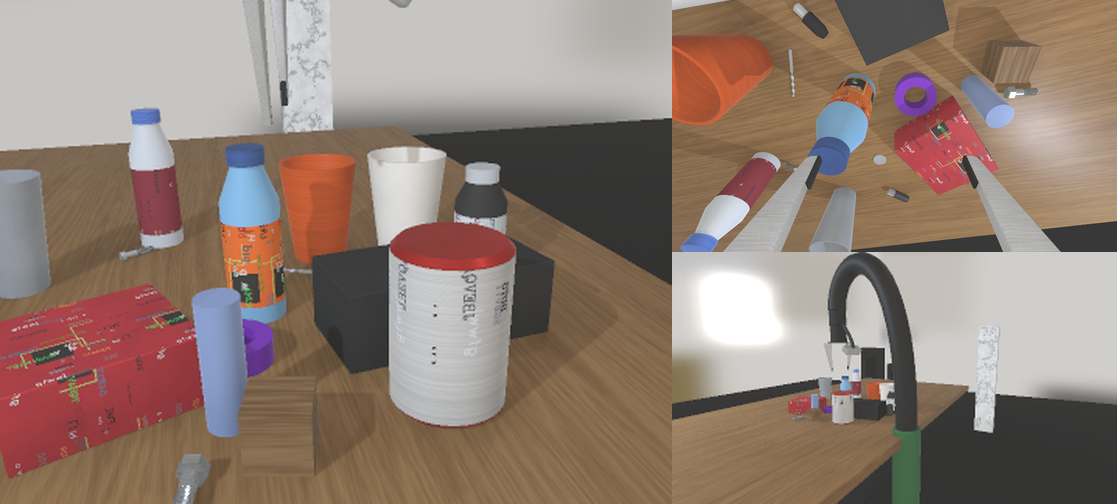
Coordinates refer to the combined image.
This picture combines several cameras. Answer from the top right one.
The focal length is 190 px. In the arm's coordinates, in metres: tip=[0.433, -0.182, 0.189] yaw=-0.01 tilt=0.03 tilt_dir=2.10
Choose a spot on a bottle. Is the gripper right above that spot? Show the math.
Bottle: pixel (843, 123)
Spot straight below the gripper: (894, 65)
Offset right in the image ≈ -0.042 m
Offset up in the image ≈ -0.018 m
Image right, in the arm's axes = (cos(yaw), sin(yaw)) = (cos(-0.01), sin(-0.01)) = (1.000, -0.010)
Image up, in the arm's axes = (-sin(yaw), cos(yaw)) = (0.010, 1.000)
Move = offset right · image right + offset up · image up = -0.042 · (1.000, -0.010) + (-0.018) · (0.010, 1.000) = (-0.042, -0.018) m
Target = tip + move = (0.433, -0.182) + (-0.042, -0.018) = (0.391, -0.200) m
Length of the move = √((-0.042)² + (-0.018)²) = 0.046 m
Lined up (within 0.02 m)? 0.046 ≥ 0.02, so no
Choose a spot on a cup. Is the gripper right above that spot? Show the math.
Cup: pixel (724, 67)
Spot straight below the gripper: (894, 65)
Offset right in the image ≈ -0.150 m
Offset up in the image ≈ 0.019 m
Image right, in the arm's axes = (cos(yaw), sin(yaw)) = (cos(-0.01), sin(-0.01)) = (1.000, -0.010)
Image up, in the arm's axes = (-sin(yaw), cos(yaw)) = (0.010, 1.000)
Move = offset right · image right + offset up · image up = -0.150 · (1.000, -0.010) + 0.019 · (0.010, 1.000) = (-0.150, 0.021) m
Target = tip + move = (0.433, -0.182) + (-0.150, 0.021) = (0.283, -0.161) m
Length of the move = √((-0.150)² + 0.021²) = 0.151 m
Lined up (within 0.02 m)? 0.151 ≥ 0.02, so no
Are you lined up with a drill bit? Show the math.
Drill bit: pixel (791, 70)
Spot straight below the gripper: (894, 65)
Offset right in the image ≈ -0.135 m
Offset up in the image ≈ -0.006 m
Image right, in the arm's axes = (cos(yaw), sin(yaw)) = (cos(-0.01), sin(-0.01)) = (1.000, -0.010)
Image up, in the arm's axes = (-sin(yaw), cos(yaw)) = (0.010, 1.000)
Move = offset right · image right + offset up · image up = -0.135 · (1.000, -0.010) + (-0.006) · (0.010, 1.000) = (-0.135, -0.005) m
Target = tip + move = (0.433, -0.182) + (-0.135, -0.005) = (0.298, -0.187) m
Length of the move = √((-0.135)² + (-0.005)²) = 0.135 m
Lined up (within 0.02 m)? 0.135 ≥ 0.02, so no
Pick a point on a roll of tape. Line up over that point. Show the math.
Roll of tape: pixel (919, 105)
Spot straight below the gripper: (894, 65)
Offset right in the image ≈ 0.036 m
Offset up in the image ≈ -0.053 m
Image right, in the arm's axes = (cos(yaw), sin(yaw)) = (cos(-0.01), sin(-0.01)) = (1.000, -0.010)
Image up, in the arm's axes = (-sin(yaw), cos(yaw)) = (0.010, 1.000)
Move = offset right · image right + offset up · image up = 0.036 · (1.000, -0.010) + (-0.053) · (0.010, 1.000) = (0.035, -0.053) m
Target = tip + move = (0.433, -0.182) + (0.035, -0.053) = (0.468, -0.235) m
Length of the move = √(0.035² + (-0.053)²) = 0.064 m
Lined up already (within 0.02 m)? 0.064 ≥ 0.02, so no
